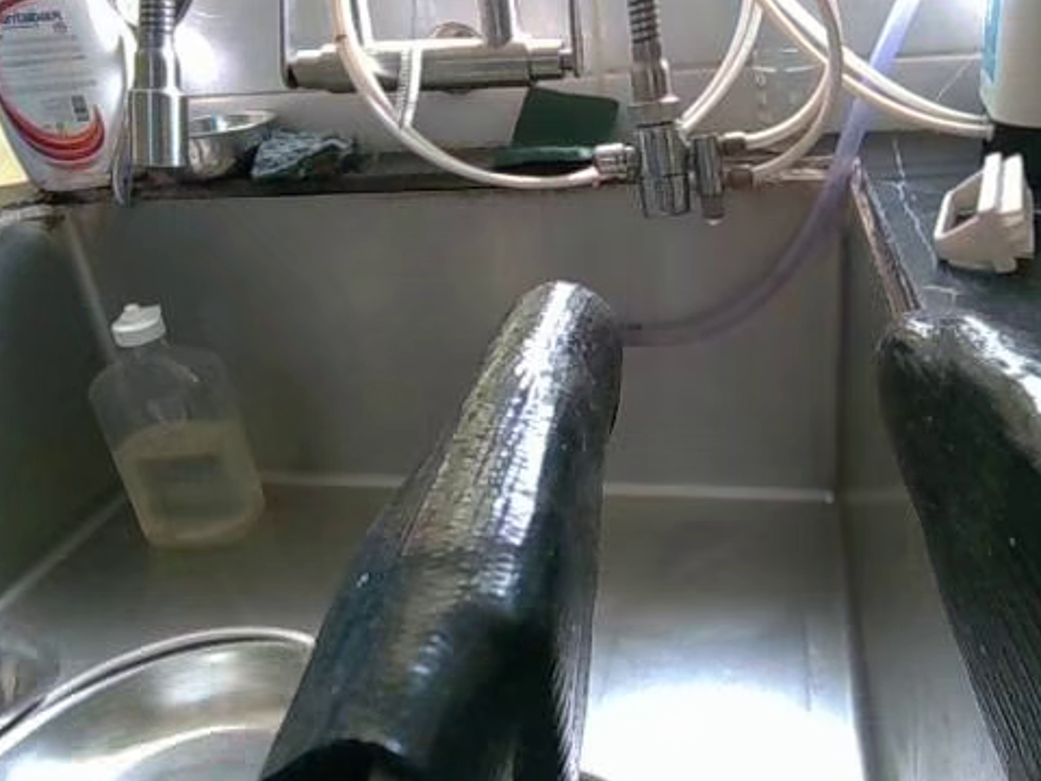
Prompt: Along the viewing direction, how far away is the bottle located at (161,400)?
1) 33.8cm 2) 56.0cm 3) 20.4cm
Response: 2

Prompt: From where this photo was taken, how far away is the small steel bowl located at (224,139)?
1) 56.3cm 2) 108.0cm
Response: 1

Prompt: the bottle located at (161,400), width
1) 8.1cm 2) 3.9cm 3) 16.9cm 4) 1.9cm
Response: 1

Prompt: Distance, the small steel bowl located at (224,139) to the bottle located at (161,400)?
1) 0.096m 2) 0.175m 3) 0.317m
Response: 2

